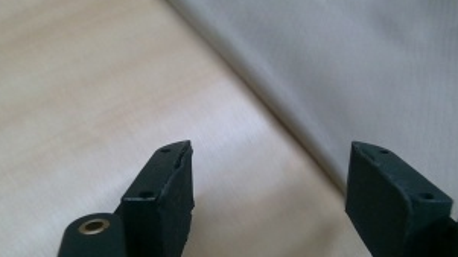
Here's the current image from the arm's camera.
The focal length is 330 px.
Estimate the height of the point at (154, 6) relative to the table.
~0.000 metres
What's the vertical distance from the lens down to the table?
~0.115 metres
